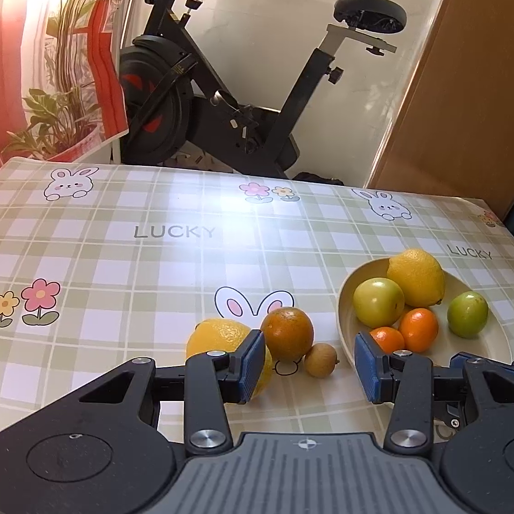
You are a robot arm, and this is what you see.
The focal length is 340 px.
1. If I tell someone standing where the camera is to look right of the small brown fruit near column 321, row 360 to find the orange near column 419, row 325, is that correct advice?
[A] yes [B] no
A
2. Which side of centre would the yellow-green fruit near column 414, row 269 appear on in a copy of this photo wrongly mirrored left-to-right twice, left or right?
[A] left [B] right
B
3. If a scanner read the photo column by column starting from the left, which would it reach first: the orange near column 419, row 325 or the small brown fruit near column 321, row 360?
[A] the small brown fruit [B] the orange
A
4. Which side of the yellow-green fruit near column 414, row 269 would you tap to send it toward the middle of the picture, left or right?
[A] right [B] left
A
